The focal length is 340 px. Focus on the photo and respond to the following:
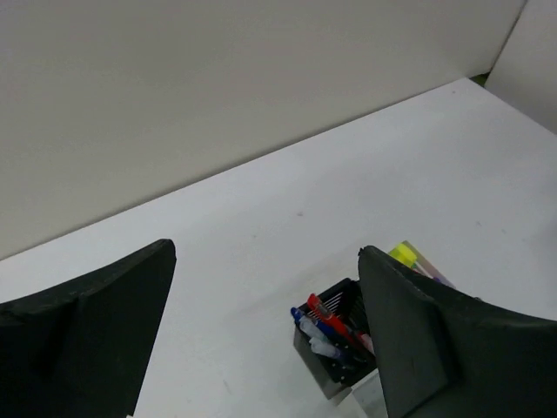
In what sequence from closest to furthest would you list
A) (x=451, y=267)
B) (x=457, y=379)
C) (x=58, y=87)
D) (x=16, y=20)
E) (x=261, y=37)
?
1. (x=457, y=379)
2. (x=16, y=20)
3. (x=58, y=87)
4. (x=261, y=37)
5. (x=451, y=267)

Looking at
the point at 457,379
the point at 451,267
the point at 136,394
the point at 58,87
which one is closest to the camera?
the point at 457,379

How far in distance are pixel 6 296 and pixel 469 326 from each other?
58.4cm

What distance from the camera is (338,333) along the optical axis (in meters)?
0.36

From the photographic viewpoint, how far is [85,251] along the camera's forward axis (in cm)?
50.8

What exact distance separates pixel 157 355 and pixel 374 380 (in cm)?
26.2

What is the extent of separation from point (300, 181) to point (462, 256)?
274mm

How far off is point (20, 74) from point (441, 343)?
43.9cm

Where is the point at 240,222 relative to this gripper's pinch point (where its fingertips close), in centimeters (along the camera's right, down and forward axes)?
(-5.3, 0.0, 38.7)

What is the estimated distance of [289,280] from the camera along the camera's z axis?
47.7 centimetres

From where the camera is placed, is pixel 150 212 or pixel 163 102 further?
pixel 150 212

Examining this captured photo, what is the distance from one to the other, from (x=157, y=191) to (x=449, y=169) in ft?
1.65

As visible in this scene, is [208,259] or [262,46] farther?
[208,259]

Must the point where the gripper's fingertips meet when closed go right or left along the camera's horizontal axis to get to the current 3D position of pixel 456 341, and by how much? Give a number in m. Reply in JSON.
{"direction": "right", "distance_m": 0.042}

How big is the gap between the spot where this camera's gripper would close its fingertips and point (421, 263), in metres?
0.29

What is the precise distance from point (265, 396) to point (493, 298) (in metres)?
0.33

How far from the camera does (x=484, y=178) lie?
58.5cm

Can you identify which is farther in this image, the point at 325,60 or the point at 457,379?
the point at 325,60

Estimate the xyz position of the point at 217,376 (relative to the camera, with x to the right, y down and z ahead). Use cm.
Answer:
(-7.3, 19.6, 40.5)

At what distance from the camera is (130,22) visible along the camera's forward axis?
360 millimetres

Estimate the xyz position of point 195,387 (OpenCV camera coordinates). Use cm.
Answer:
(-9.7, 20.6, 39.8)

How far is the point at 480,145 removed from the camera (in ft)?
2.08

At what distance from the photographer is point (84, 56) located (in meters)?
0.36

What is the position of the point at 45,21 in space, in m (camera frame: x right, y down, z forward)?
(-0.223, -0.183, 0.324)

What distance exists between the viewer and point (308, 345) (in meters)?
0.35

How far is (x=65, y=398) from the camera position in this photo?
0.08 meters

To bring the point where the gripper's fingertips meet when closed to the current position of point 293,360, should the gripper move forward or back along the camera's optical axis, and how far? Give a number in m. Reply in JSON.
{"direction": "forward", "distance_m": 0.266}
